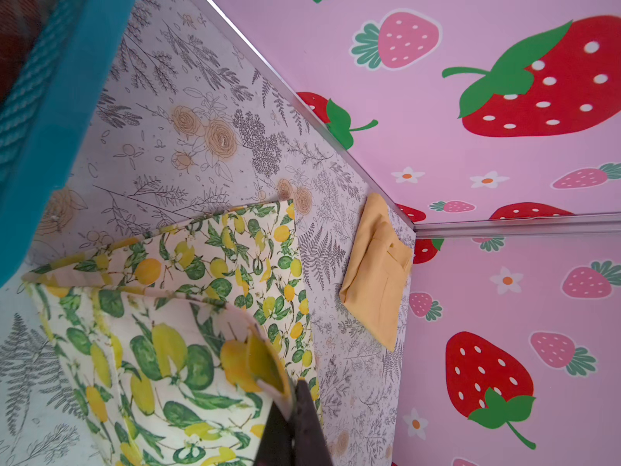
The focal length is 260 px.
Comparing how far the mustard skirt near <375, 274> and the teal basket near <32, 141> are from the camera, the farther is the mustard skirt.
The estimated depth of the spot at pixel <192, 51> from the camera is 10.7 inches.
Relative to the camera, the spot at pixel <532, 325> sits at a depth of 23.0 inches.
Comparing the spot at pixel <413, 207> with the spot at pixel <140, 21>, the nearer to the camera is the spot at pixel <140, 21>.
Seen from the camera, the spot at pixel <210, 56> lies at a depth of 11.3 inches.
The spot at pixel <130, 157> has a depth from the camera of 8.9 inches.
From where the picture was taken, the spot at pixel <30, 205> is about 4.2 inches away.
